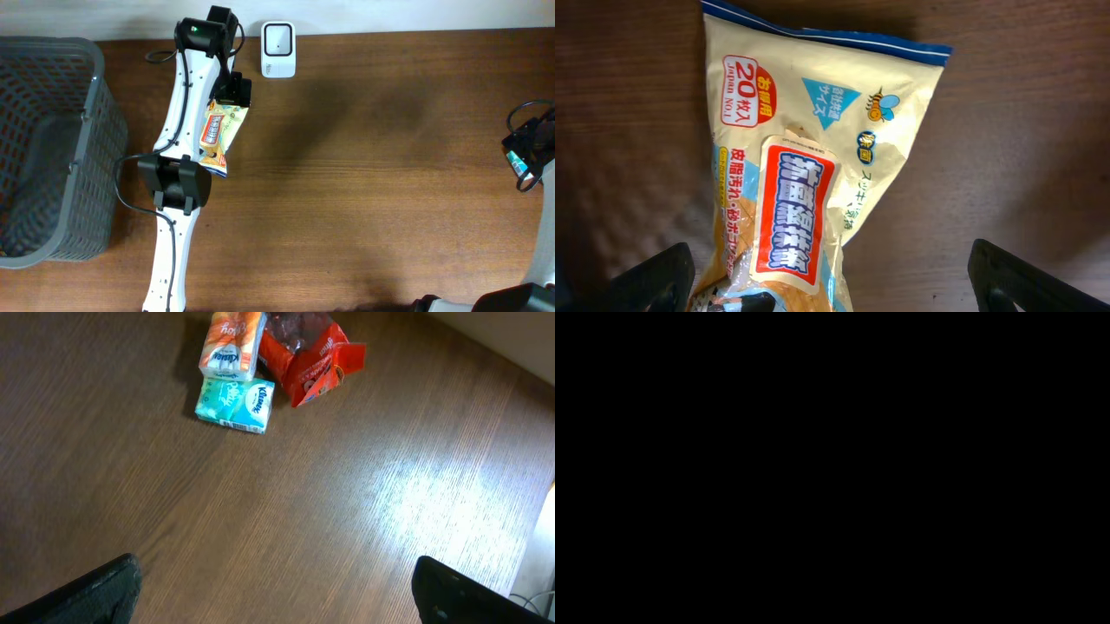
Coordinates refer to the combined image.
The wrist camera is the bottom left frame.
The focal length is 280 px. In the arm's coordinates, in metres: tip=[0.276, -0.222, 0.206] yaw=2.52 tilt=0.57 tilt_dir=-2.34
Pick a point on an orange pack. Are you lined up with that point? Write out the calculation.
Orange pack: pixel (233, 342)
Where the gripper would land: (256, 525)
Offset right in the image ≈ -0.028 m
Offset up in the image ≈ 0.178 m
Image right, in the arm's axes = (cos(yaw), sin(yaw)) = (cos(2.52), sin(2.52)) = (-0.813, 0.582)
Image up, in the arm's axes = (-sin(yaw), cos(yaw)) = (-0.582, -0.813)
Move = offset right × image right + offset up × image up = -0.028 × (-0.813, 0.582) + 0.178 × (-0.582, -0.813) = (-0.081, -0.161) m
Goal = tip + move = (0.276, -0.222) + (-0.081, -0.161) = (0.195, -0.383) m
Length of the move = √((-0.081)² + (-0.161)²) = 0.180 m
Lined up (within 0.02 m)? 0.180 ≥ 0.02, so no
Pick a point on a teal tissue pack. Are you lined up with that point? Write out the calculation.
Teal tissue pack: pixel (235, 402)
Where the gripper would land: (256, 525)
Offset right in the image ≈ -0.025 m
Offset up in the image ≈ 0.127 m
Image right, in the arm's axes = (cos(yaw), sin(yaw)) = (cos(2.52), sin(2.52)) = (-0.813, 0.582)
Image up, in the arm's axes = (-sin(yaw), cos(yaw)) = (-0.582, -0.813)
Move = offset right × image right + offset up × image up = -0.025 × (-0.813, 0.582) + 0.127 × (-0.582, -0.813) = (-0.054, -0.118) m
Goal = tip + move = (0.276, -0.222) + (-0.054, -0.118) = (0.222, -0.340) m
Length of the move = √((-0.054)² + (-0.118)²) = 0.130 m
Lined up (within 0.02 m)? 0.130 ≥ 0.02, so no
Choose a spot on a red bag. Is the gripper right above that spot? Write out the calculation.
Red bag: pixel (308, 355)
Where the gripper would land: (256, 525)
Offset right in the image ≈ 0.048 m
Offset up in the image ≈ 0.173 m
Image right, in the arm's axes = (cos(yaw), sin(yaw)) = (cos(2.52), sin(2.52)) = (-0.813, 0.582)
Image up, in the arm's axes = (-sin(yaw), cos(yaw)) = (-0.582, -0.813)
Move = offset right × image right + offset up × image up = 0.048 × (-0.813, 0.582) + 0.173 × (-0.582, -0.813) = (-0.140, -0.113) m
Goal = tip + move = (0.276, -0.222) + (-0.140, -0.113) = (0.136, -0.335) m
Length of the move = √((-0.140)² + (-0.113)²) = 0.180 m
Lined up (within 0.02 m)? 0.180 ≥ 0.02, so no
